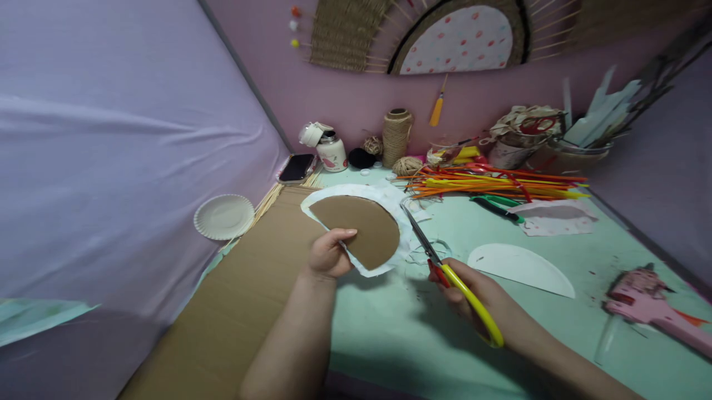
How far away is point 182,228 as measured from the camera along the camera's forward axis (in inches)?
12.66

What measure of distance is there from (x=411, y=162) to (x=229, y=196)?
1.500 ft

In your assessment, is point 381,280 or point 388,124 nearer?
point 381,280

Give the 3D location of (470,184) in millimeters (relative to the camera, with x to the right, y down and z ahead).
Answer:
(282, -47, 402)

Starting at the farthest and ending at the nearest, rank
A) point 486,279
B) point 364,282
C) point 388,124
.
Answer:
point 388,124 > point 364,282 > point 486,279

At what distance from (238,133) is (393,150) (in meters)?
0.385

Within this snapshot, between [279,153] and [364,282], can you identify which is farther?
[279,153]

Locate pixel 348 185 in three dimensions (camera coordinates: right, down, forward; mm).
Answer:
(2, -28, 254)

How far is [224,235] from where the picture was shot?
0.392 m

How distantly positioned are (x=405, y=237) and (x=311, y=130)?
1.363 feet

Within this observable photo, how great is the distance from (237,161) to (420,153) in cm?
49.3

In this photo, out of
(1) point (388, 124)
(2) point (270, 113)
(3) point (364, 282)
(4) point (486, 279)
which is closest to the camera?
(4) point (486, 279)

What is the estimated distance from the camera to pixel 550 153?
1.177 feet

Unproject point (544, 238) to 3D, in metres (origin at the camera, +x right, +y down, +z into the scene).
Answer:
(0.372, 0.098, 0.331)

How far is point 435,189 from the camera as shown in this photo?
428 millimetres

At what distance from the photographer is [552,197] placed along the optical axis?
371mm

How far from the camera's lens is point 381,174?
516mm

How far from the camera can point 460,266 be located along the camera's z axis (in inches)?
8.51

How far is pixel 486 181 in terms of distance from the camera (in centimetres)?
39.3

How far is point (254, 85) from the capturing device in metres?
0.428

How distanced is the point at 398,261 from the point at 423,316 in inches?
5.67

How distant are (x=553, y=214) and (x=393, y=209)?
36.3 centimetres

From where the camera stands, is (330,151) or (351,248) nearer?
(351,248)
